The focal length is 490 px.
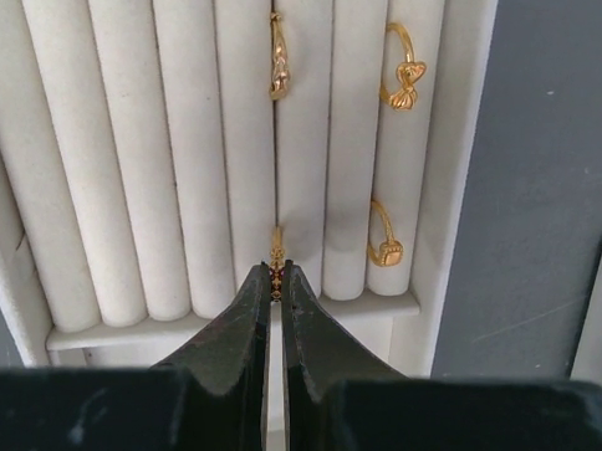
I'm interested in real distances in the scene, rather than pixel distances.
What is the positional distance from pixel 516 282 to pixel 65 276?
0.174 meters

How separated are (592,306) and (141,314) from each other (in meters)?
0.186

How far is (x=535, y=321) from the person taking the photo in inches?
8.73

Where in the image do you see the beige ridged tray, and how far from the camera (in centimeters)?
(117,119), 12.8 centimeters

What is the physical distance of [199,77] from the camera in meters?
0.126

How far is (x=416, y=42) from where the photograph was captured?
13.2cm

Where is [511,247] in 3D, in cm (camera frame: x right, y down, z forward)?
(8.4, 0.9, 19.7)

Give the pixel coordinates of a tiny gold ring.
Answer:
(277, 246)

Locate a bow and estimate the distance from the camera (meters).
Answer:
[401, 70], 0.120 meters

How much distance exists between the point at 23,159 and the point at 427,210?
120mm

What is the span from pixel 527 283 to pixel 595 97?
8.0cm

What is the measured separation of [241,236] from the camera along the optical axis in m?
0.154

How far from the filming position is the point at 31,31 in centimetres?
11.3

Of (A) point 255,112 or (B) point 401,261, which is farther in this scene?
(B) point 401,261

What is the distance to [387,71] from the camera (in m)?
0.136

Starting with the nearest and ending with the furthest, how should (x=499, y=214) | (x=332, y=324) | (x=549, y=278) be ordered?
(x=332, y=324)
(x=499, y=214)
(x=549, y=278)

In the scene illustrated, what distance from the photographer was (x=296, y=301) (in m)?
0.110

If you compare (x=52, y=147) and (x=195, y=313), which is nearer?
(x=52, y=147)

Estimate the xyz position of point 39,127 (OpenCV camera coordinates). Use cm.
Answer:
(-6.9, -2.6, 12.5)

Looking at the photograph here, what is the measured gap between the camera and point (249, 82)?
0.129m
